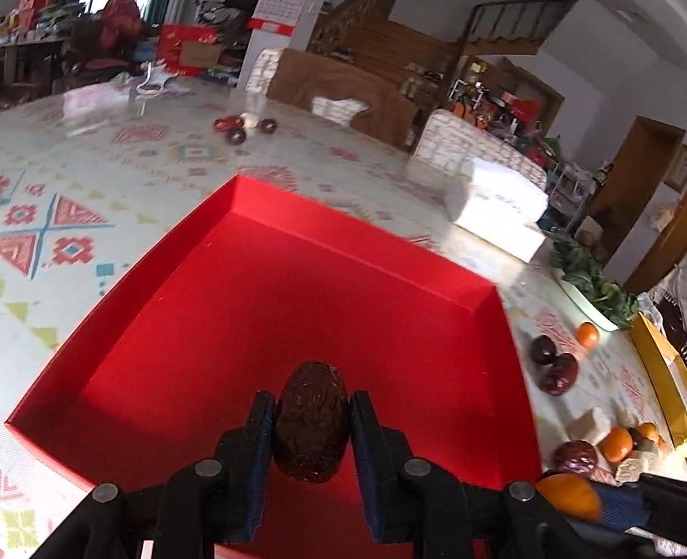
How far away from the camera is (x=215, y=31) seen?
2086 mm

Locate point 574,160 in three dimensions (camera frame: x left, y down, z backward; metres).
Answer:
(-3.267, -1.735, -3.886)

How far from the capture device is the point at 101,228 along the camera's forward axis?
0.677 ft

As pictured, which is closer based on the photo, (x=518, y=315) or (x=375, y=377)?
(x=375, y=377)

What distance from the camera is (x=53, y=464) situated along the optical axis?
7.4 cm

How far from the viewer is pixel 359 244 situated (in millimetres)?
278

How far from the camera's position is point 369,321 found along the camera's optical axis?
232mm

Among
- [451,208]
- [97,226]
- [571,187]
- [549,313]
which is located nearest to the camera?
[97,226]

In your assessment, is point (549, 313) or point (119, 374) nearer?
point (119, 374)

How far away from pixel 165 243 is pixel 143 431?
0.333ft

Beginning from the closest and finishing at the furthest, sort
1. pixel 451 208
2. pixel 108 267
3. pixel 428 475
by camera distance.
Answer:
1. pixel 428 475
2. pixel 108 267
3. pixel 451 208

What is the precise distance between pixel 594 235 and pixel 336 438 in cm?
409.0

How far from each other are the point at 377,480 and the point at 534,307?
1.245 feet

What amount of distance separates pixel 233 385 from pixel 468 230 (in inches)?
15.73

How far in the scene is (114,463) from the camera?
0.10 m

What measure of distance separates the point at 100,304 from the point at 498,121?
3.32m

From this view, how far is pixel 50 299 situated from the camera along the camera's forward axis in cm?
14.7

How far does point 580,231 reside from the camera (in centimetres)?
324.9

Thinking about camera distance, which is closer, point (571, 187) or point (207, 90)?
point (207, 90)

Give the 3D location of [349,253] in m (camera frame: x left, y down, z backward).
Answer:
(-0.005, -0.021, -0.283)

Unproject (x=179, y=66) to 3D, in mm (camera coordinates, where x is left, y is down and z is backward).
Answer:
(1199, -1673, -2075)

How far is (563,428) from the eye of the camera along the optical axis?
230mm

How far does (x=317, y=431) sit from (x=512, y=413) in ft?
0.50
